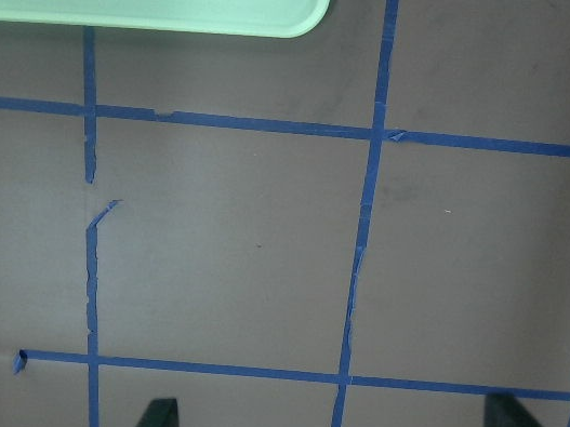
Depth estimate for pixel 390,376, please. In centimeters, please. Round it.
49 centimeters

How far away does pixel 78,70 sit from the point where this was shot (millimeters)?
419 millimeters

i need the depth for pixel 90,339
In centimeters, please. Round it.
48 centimeters

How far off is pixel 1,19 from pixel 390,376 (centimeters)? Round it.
46 centimeters

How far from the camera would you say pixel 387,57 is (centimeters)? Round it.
41 centimeters

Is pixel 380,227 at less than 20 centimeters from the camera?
nope

